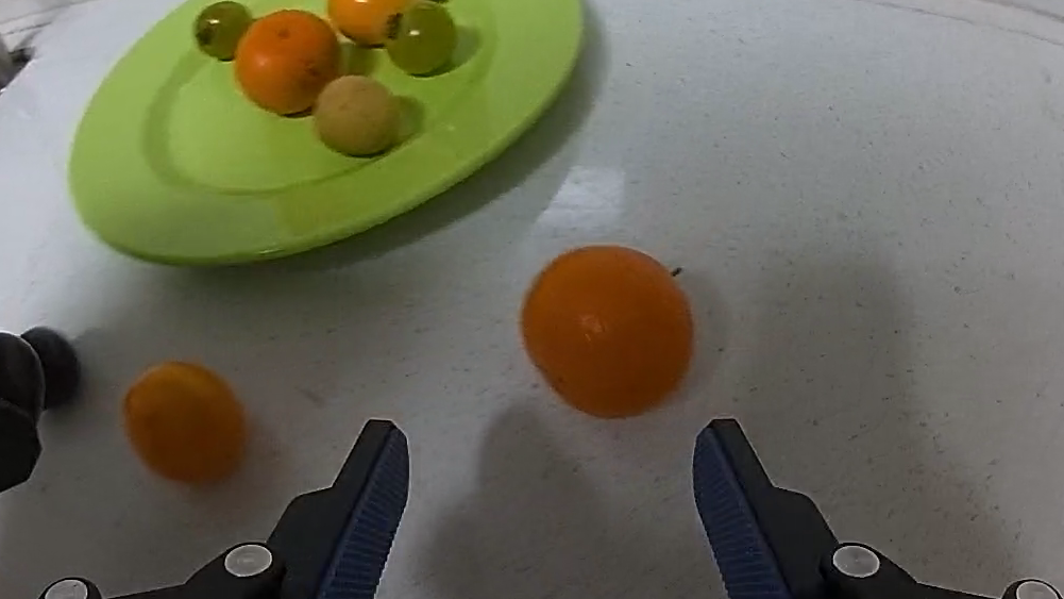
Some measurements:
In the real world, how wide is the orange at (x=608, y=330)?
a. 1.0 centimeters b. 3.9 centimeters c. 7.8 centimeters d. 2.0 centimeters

b

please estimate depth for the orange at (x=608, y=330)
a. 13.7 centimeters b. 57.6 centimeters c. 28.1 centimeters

a

